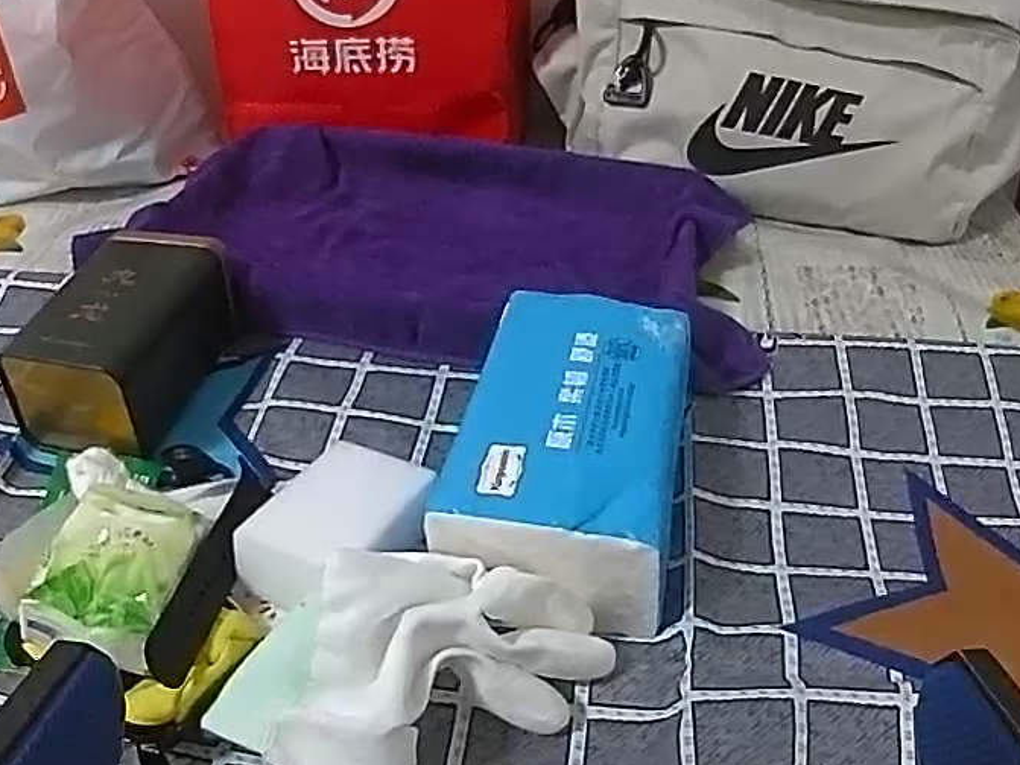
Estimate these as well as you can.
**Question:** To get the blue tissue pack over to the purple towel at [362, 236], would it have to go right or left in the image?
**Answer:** Left.

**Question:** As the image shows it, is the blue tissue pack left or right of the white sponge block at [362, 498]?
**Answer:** Right.

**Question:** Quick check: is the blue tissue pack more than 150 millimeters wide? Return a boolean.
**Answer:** False

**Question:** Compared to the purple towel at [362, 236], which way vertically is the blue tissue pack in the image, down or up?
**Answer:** Down.

